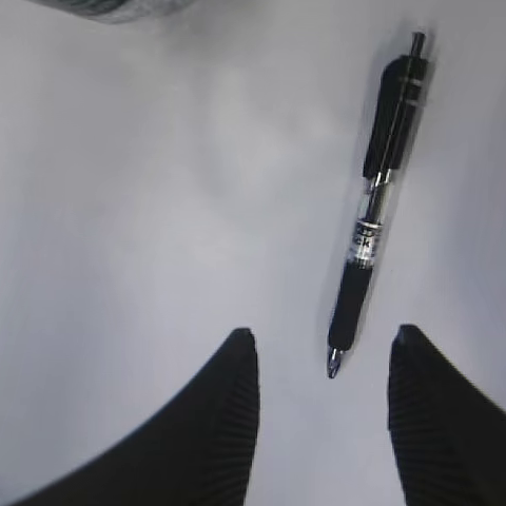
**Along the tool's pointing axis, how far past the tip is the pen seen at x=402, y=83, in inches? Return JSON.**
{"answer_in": 4.0}

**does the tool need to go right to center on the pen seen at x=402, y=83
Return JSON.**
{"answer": true}

